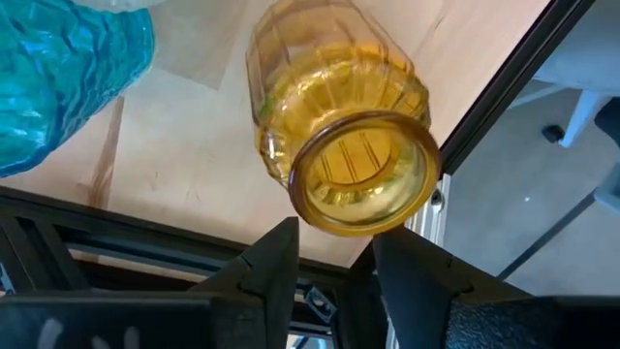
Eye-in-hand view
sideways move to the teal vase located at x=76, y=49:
Left 8.0 cm
